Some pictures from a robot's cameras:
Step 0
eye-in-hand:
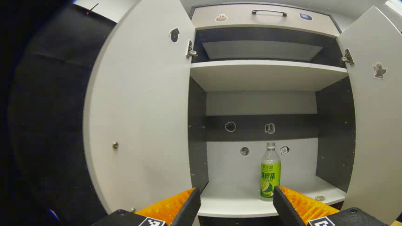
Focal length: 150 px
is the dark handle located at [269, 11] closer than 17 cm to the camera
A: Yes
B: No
B
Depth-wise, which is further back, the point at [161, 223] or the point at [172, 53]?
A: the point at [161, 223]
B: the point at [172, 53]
B
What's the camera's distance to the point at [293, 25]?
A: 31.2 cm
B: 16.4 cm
A
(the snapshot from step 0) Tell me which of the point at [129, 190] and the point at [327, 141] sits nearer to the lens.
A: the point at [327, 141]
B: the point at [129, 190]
B
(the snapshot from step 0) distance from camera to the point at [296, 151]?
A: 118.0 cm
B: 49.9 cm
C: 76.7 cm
B
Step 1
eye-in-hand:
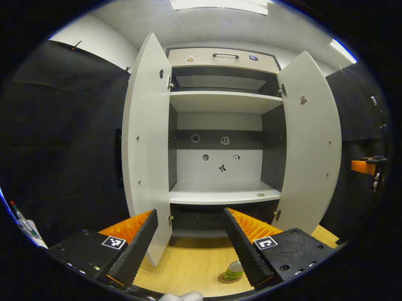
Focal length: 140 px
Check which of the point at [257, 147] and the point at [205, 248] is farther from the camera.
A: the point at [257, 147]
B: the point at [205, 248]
A
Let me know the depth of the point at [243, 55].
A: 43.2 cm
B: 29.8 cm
A
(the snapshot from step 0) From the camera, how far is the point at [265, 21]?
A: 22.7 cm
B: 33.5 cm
B
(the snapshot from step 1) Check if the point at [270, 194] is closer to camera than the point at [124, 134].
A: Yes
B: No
B
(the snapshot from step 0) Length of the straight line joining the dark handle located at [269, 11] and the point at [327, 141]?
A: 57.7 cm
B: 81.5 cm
A
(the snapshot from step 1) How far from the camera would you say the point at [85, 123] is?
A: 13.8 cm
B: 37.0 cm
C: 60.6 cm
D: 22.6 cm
C
